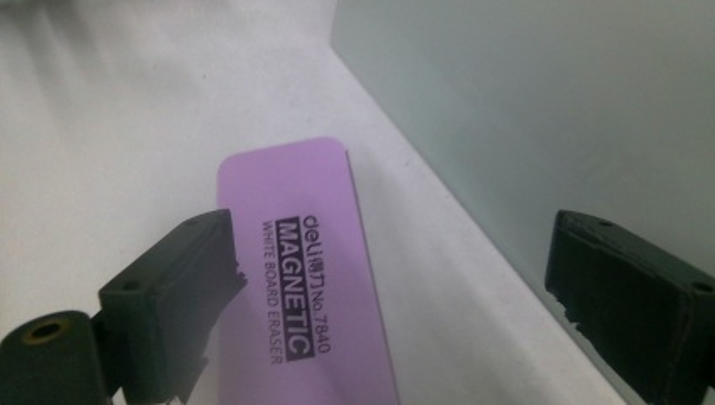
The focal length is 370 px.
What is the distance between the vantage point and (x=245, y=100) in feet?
0.635

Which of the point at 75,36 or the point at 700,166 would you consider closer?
the point at 700,166

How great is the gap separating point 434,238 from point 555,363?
0.060 metres

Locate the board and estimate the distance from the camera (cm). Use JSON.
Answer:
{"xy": [540, 110], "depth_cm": 11.6}

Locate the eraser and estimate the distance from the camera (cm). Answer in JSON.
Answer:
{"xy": [304, 279], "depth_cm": 11.6}

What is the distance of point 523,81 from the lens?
118 mm

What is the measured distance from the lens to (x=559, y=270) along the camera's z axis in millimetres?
87

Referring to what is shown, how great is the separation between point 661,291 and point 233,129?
175mm

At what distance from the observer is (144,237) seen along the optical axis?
159mm

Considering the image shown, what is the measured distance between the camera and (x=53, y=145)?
188 mm

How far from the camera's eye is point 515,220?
13.4 centimetres

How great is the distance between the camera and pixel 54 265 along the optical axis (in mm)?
156

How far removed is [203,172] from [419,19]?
0.386 ft

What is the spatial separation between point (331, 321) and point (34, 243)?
14.7 centimetres

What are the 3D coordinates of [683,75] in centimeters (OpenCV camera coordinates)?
(7.6, -3.0, 8.5)

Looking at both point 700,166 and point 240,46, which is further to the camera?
point 240,46

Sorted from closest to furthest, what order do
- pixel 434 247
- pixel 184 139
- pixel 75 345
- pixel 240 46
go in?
pixel 75 345 < pixel 434 247 < pixel 184 139 < pixel 240 46

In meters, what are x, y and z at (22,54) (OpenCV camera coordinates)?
(-0.205, -0.090, 0.224)

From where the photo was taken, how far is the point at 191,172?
17.4 cm
